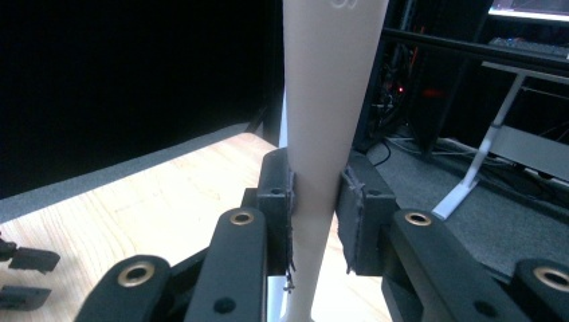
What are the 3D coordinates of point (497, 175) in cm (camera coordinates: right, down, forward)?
(114.8, 7.8, 156.0)

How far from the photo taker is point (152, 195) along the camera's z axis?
0.498 meters

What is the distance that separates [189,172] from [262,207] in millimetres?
513

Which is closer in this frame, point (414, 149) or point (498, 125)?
point (498, 125)

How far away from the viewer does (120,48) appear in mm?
1154

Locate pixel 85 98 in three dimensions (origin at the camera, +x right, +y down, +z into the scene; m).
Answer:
(-0.790, -0.247, 1.151)

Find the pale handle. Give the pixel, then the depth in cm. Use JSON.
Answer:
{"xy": [325, 121], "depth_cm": 7.4}

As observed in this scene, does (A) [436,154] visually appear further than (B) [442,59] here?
Yes

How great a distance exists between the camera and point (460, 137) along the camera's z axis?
5.946 feet

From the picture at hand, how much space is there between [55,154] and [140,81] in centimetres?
45.3

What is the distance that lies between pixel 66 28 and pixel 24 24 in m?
0.109

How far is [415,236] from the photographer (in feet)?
0.209

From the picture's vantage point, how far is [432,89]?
5.250 ft

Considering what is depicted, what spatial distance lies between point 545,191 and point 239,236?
6.303 feet

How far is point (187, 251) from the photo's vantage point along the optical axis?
1.329 feet

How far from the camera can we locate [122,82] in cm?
121.7

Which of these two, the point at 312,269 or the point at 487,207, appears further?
the point at 487,207

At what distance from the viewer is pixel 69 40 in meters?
1.035
